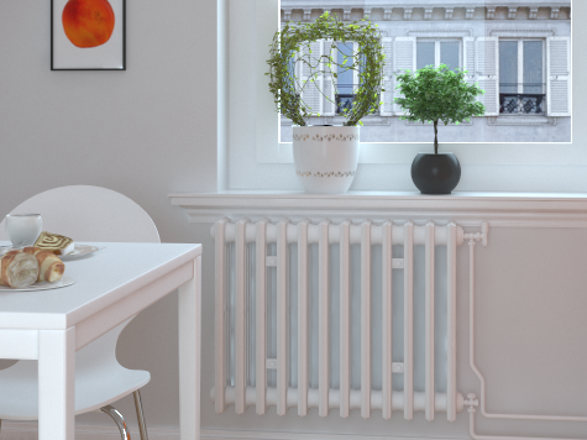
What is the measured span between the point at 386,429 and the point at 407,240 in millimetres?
621

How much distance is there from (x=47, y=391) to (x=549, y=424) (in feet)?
7.00

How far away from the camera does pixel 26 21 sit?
351 centimetres

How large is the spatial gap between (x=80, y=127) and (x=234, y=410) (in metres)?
1.02

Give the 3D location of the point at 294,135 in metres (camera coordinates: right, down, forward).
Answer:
(0.00, -0.26, 3.40)

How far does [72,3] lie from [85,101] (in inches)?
12.6

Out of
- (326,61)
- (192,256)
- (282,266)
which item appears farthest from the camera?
(326,61)

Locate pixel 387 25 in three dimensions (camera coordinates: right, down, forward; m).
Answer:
(0.30, -0.63, 3.50)

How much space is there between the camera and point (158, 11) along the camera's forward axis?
3.44 meters

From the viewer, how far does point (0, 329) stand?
1620 mm

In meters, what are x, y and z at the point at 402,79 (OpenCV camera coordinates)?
(0.34, -0.44, 3.38)

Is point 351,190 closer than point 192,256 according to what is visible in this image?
No

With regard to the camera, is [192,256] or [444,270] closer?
[192,256]

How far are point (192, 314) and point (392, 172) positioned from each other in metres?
1.34

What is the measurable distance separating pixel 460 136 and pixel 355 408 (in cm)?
91

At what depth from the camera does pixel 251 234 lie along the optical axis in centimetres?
336

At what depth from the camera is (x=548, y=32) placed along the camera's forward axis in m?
3.43

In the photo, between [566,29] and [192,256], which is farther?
[566,29]

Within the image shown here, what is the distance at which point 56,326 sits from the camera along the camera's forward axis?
1.60 metres

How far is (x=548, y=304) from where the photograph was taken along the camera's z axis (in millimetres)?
3347

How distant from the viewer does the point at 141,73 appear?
3467 millimetres

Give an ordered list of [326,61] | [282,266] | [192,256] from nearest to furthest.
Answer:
[192,256] < [282,266] < [326,61]

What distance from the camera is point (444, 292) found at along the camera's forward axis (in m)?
3.39
